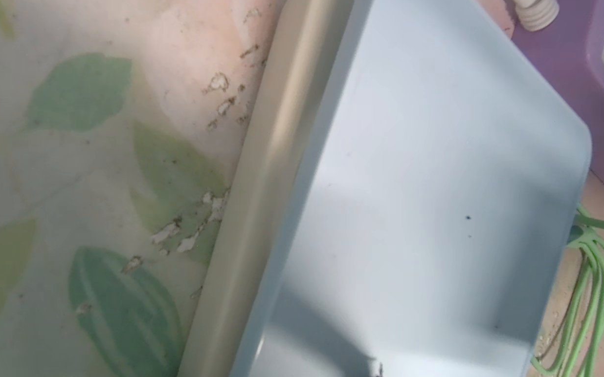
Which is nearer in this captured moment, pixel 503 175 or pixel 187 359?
pixel 187 359

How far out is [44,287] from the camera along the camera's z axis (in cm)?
7.3

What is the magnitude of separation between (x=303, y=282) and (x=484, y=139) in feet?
0.253

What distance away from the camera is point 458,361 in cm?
11.3

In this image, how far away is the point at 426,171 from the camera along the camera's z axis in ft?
0.329

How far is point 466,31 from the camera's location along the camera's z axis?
105 millimetres

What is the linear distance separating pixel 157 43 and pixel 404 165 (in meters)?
0.073

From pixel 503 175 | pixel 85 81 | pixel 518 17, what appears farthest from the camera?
pixel 518 17

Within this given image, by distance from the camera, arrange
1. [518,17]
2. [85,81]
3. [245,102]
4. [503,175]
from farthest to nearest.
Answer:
[518,17]
[503,175]
[245,102]
[85,81]

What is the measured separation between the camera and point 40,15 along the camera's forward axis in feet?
0.227

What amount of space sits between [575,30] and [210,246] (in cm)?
17.5

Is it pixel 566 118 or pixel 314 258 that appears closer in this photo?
pixel 314 258

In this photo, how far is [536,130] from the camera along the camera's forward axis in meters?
0.131

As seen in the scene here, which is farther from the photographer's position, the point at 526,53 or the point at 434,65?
the point at 526,53

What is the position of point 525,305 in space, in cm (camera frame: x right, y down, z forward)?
(8.5, 4.3, 13.6)

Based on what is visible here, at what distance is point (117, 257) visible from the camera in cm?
8.1

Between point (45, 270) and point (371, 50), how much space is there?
95mm

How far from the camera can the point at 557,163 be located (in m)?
0.141

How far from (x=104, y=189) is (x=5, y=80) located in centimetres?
3.0

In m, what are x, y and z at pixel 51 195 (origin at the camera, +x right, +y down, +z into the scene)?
(-0.060, 0.002, 0.073)

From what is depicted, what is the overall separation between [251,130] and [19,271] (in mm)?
66

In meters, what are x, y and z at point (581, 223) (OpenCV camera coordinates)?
(0.175, 0.021, 0.228)

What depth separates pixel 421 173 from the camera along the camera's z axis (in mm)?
99
